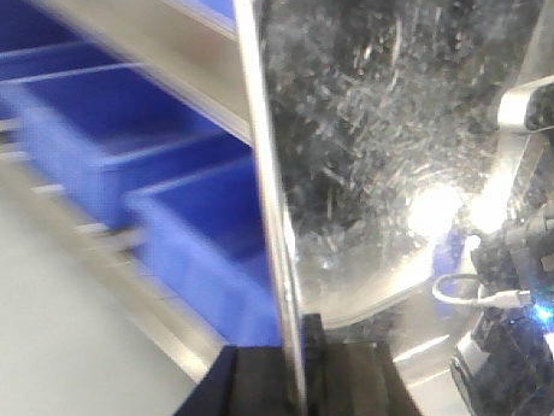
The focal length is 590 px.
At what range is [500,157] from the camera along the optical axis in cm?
16.2

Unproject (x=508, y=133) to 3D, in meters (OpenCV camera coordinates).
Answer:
(0.064, -0.020, 0.161)

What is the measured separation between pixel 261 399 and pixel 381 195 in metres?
0.07

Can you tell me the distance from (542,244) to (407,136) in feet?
0.18

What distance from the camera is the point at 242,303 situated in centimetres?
94.5

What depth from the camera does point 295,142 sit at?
0.14 metres

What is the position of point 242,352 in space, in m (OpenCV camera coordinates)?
(-0.006, 0.026, 0.107)

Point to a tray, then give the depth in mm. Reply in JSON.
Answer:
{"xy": [405, 129], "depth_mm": 151}

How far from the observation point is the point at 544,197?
0.17 m

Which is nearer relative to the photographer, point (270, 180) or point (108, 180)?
point (270, 180)

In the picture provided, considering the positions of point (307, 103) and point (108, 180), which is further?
point (108, 180)

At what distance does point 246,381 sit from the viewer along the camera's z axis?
0.10m

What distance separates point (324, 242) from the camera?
146 millimetres

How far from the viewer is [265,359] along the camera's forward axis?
10.4 centimetres

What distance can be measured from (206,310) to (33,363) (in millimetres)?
331

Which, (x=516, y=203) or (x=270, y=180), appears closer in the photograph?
(x=270, y=180)

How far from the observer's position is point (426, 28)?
0.481ft

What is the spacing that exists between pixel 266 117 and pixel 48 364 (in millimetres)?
1064
